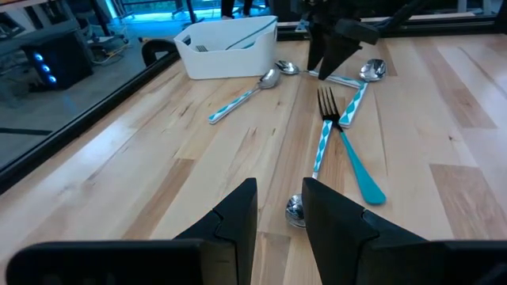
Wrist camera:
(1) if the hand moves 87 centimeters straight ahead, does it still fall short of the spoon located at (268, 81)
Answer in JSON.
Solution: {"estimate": false}
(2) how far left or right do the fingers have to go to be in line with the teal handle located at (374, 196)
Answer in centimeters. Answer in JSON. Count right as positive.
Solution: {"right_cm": 10.4}
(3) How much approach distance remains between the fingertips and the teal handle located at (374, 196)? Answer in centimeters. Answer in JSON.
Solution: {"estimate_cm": 11.9}
